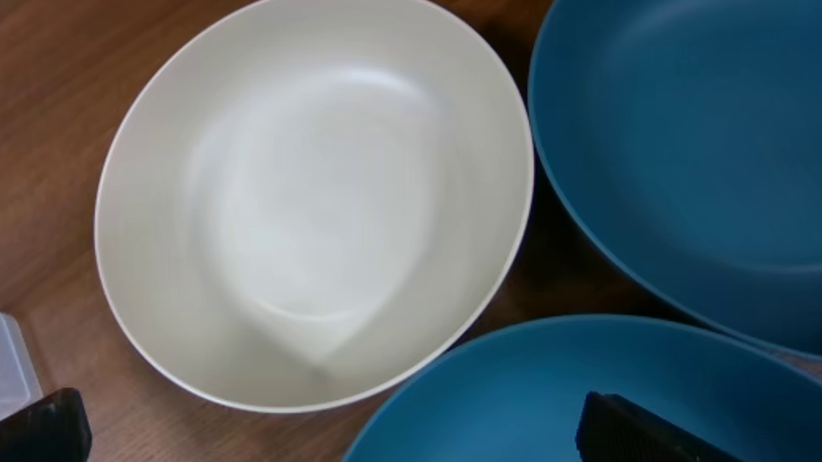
To get to the white bowl located at (317, 184) in this view, which way must the blue bowl located at (694, 78) slide, left or right?
A: right
B: left
Answer: B
To reach the blue bowl located at (694, 78) in this image, which way should the white bowl located at (317, 184) go vertically?
A: up
B: down
Answer: A
Does forward motion of 10 in put the gripper's fingertips on the far side of the point level with the white bowl located at (317, 184)?
A: Yes
B: No
Answer: A
Would the fingertips overshoot the blue bowl located at (694, 78) if the gripper advanced 3 in?
A: Yes
B: No
Answer: B
